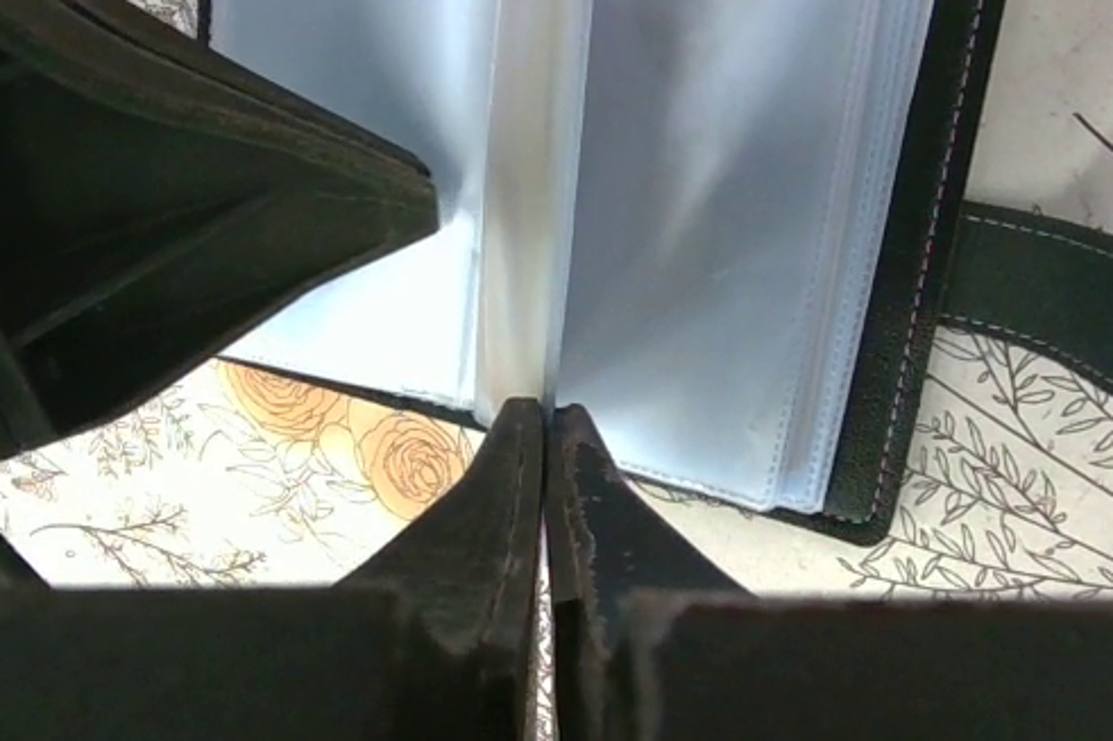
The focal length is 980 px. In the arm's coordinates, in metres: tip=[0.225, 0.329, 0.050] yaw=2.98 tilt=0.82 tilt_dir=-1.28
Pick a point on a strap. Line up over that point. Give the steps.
Strap: pixel (1068, 293)
Where the gripper would land: (642, 372)
Offset right in the picture ≈ 0.071 m
Offset up in the picture ≈ 0.019 m
Picture right, in the arm's axes = (cos(yaw), sin(yaw)) = (cos(2.98), sin(2.98)) = (-0.987, 0.161)
Picture up, in the arm's axes = (-sin(yaw), cos(yaw)) = (-0.161, -0.987)
Move = offset right × picture right + offset up × picture up = 0.071 × (-0.987, 0.161) + 0.019 × (-0.161, -0.987) = (-0.073, -0.007) m
Goal = tip + move = (0.225, 0.329) + (-0.073, -0.007) = (0.152, 0.322) m
Length of the move = √((-0.073)² + (-0.007)²) = 0.073 m
Lined up before moving (within 0.02 m)? 0.073 ≥ 0.02, so no
